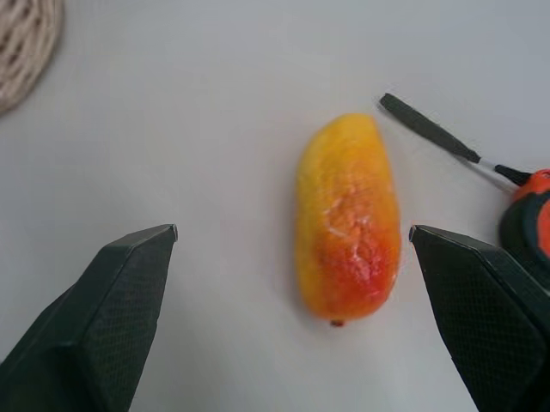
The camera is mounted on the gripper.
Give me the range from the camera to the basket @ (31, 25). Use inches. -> 9.1 in or so.
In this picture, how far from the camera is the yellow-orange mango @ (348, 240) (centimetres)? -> It's roughly 14.7 cm from the lens.
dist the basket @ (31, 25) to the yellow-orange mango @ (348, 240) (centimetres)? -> roughly 25.6 cm
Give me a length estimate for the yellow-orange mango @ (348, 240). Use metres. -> Probably 0.103 m.
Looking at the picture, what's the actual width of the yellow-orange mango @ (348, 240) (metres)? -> Approximately 0.047 m.
